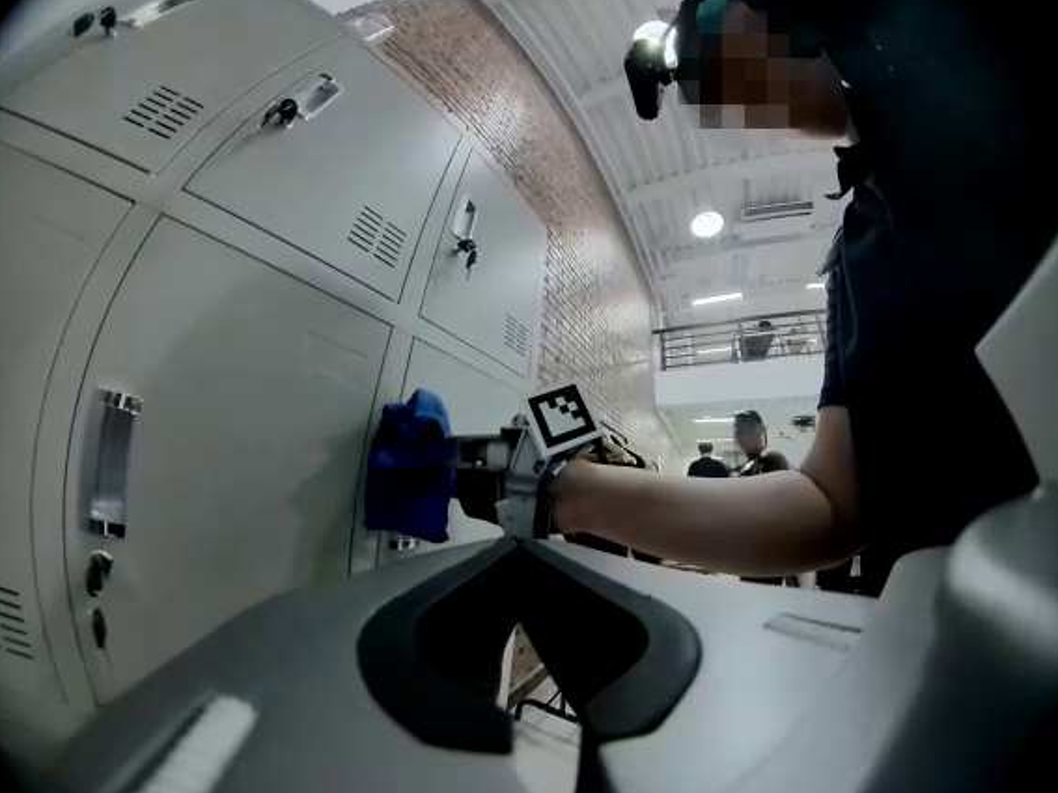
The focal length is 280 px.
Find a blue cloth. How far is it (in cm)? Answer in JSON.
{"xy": [411, 480], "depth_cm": 27.0}
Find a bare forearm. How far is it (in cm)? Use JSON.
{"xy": [631, 499], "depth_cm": 25.6}
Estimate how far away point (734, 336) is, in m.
4.107
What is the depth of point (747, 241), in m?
3.431
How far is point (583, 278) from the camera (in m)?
2.198
